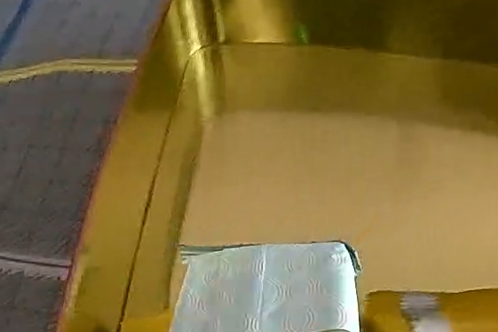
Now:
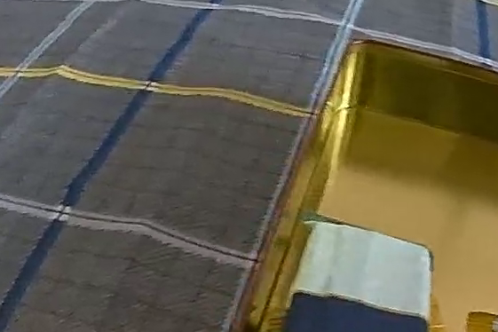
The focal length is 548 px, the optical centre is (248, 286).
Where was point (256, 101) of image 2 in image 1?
[98, 66]
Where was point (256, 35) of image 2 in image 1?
out of view
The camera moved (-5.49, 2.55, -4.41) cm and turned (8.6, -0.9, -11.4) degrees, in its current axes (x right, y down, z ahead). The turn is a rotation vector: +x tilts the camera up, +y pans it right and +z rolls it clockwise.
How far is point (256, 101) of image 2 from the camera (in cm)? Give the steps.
Match in image 1: (98, 66)
Lens distortion: too large to triangulate
Estimated depth ≈ 30.7 cm
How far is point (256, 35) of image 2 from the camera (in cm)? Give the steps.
Match in image 1: out of view, so can't triangulate
Estimated depth ≈ 34.7 cm
